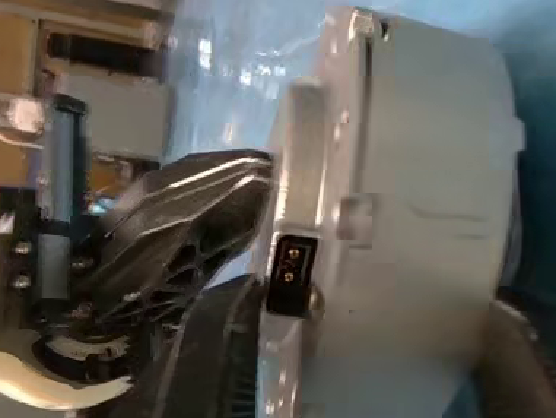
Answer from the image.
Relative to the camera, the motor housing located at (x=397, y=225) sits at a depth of three inches.
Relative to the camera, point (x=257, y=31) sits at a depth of fifteen inches.
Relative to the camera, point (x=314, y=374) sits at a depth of four inches.
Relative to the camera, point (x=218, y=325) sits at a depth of three inches.
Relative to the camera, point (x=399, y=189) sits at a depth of three inches.
